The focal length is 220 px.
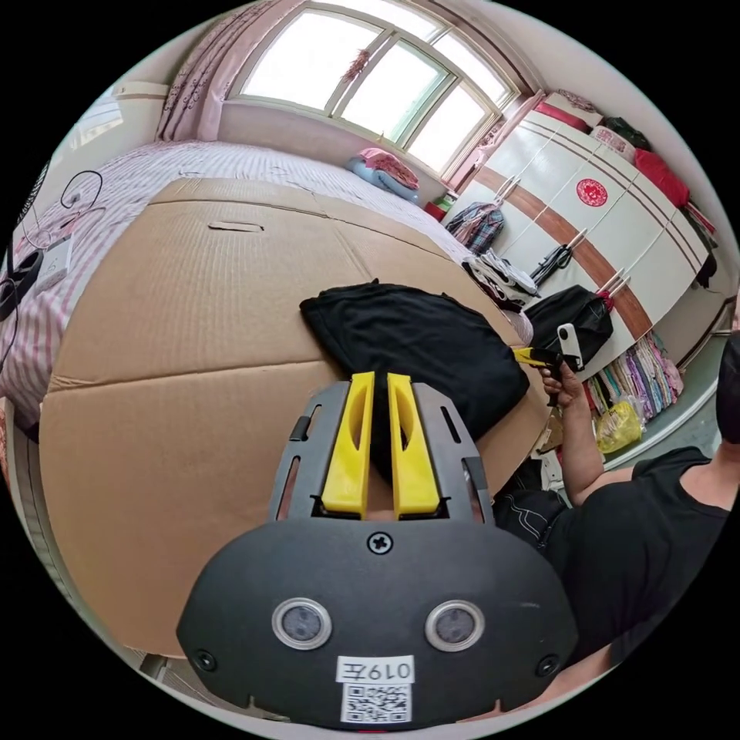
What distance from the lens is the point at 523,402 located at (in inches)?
19.80

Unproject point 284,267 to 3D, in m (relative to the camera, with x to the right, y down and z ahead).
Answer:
(-0.158, -0.189, 0.338)

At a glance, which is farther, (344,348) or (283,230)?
(283,230)

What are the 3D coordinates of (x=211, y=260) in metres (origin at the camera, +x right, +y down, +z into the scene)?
(-0.265, -0.186, 0.268)

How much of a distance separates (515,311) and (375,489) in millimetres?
1434

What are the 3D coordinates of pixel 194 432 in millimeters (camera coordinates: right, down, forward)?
(-163, 53, 154)

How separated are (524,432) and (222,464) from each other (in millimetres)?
570

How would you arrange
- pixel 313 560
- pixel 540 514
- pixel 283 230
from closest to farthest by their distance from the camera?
pixel 313 560
pixel 540 514
pixel 283 230

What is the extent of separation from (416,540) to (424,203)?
362.1cm

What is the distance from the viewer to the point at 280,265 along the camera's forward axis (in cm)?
33.6

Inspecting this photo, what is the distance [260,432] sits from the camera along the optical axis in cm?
18.8

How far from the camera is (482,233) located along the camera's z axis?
1.997m

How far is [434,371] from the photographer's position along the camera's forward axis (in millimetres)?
344

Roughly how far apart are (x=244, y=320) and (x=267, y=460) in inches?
6.91

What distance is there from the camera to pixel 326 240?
18.40 inches

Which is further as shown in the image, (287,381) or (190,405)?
(287,381)

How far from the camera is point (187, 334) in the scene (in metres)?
0.194

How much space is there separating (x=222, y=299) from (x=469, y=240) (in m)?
2.712

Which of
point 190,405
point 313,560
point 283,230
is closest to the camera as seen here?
point 313,560

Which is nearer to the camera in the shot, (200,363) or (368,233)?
(200,363)

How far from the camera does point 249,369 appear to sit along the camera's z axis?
21.5 cm

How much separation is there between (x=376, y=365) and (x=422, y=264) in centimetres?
56.9

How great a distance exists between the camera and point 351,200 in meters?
0.927
